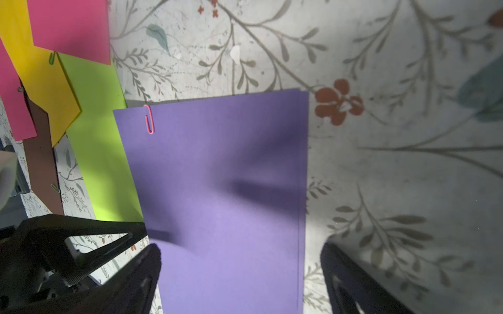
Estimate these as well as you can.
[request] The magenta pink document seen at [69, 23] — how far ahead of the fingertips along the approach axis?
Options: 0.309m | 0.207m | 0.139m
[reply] 0.139m
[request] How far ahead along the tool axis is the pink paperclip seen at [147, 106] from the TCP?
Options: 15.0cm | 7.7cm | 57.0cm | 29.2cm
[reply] 7.7cm
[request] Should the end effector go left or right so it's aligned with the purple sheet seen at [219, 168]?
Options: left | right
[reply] left
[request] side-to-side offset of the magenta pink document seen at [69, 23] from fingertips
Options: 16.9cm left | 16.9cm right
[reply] 16.9cm left
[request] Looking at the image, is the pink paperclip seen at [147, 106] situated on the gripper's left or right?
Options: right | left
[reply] left
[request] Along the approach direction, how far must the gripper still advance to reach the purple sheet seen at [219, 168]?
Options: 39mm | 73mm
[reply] 39mm
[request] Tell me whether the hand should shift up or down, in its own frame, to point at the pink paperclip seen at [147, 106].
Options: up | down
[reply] up
